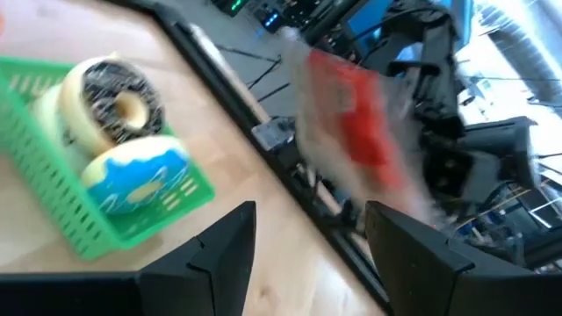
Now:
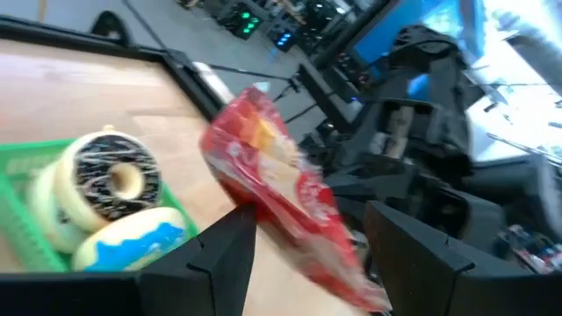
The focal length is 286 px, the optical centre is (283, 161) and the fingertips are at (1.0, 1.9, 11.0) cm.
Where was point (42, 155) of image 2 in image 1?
[45, 76]
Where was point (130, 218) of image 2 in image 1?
[138, 141]
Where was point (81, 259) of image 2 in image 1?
[89, 176]
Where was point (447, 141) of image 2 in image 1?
[442, 106]
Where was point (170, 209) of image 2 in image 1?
[176, 139]
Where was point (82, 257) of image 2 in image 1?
[91, 174]
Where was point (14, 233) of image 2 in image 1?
[17, 150]
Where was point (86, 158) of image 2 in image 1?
[92, 80]
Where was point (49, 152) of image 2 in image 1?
[52, 74]
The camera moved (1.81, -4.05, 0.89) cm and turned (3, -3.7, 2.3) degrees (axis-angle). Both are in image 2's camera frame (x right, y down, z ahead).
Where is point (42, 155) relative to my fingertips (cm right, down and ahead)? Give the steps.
Same point in image 1: (45, 76)
Lens distortion: small
Corrected for the turn = (45, 76) rotated by (-3, 3.7, -2.3) degrees = (75, 104)
Parallax in y = 104 - 155 = -51 px
Pixels from centre = 104 - 161 = -57 px
Depth = (focal length × move down - pixels from centre × move ahead) / parallax = (286 × (-4.05) - (-57) × 0.89) / (-51) = (-1158.3 - (-50.73)) / (-51) = -1107.57 / (-51) = 21.7 cm
Right of the camera ≈ -18.5 cm
Down from the camera ≈ -0.4 cm
From the fingertips = (right, down, depth) - fingertips = (-18.5, -0.4, 21.7) - (1.0, 1.9, 11.0) = (-19.5, -2.3, 10.7) cm
Between the fingers? no
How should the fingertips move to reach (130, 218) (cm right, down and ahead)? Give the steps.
Same point in image 1: (138, 141)
Lens distortion: small
Corrected for the turn = (138, 141) rotated by (-3, 3.7, -2.3) degrees = (160, 162)
Parallax in y = 162 - 218 = -56 px
Pixels from centre = 162 - 161 = 1 px
Depth = (focal length × move down - pixels from centre × move ahead) / parallax = (286 × (-4.05) - 1 × 0.89) / (-56) = (-1158.3 - 0.89) / (-56) = -1159.19 / (-56) = 20.7 cm
Right of the camera = (x - centre x) × depth / focal length = (130 - 283) × 20.7 / 286 = -11.1 cm
Down from the camera = (y - centre y) × depth / focal length = (218 - 161) × 20.7 / 286 = 4.1 cm
From the fingertips = (right, down, depth) - fingertips = (-11.1, 4.1, 20.7) - (1.0, 1.9, 11.0) = (-12.1, 2.2, 9.7) cm
Between the fingers? no
